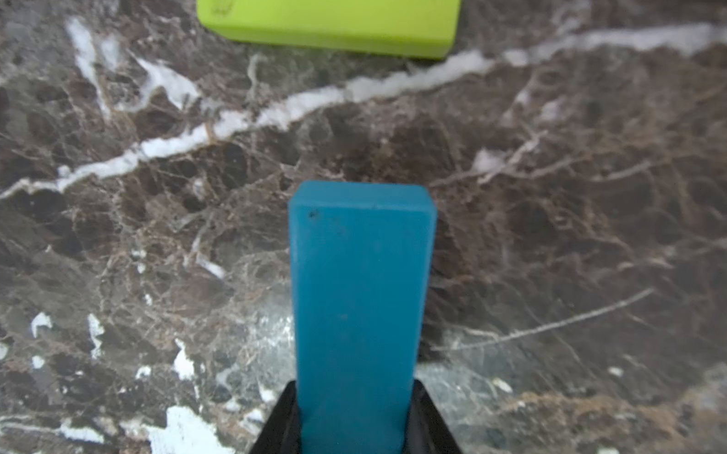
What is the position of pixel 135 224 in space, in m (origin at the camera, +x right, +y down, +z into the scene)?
(-0.078, -0.001, 0.103)

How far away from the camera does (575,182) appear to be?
87mm

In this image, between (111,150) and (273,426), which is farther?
(111,150)

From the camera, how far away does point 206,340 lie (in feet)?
0.368

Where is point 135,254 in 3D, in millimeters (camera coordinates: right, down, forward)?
(-80, 9, 106)

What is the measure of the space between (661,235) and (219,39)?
0.441 ft

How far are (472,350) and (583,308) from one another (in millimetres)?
35

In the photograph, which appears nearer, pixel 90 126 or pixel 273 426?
pixel 273 426

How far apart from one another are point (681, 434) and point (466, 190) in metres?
0.104

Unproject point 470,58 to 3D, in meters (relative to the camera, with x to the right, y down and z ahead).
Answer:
(0.028, -0.041, 0.081)

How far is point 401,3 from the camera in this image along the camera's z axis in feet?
0.218

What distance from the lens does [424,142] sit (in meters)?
0.087

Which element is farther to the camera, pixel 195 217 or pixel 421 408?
pixel 195 217

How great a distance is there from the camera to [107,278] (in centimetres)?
10.9

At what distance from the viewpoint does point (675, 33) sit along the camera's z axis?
7.6 cm

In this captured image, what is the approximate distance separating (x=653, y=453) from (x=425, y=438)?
0.093m

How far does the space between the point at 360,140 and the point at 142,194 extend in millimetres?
75

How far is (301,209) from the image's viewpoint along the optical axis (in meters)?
0.064

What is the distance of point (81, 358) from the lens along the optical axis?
0.120 metres

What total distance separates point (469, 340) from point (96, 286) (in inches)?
5.29

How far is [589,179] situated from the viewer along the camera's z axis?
0.087 metres
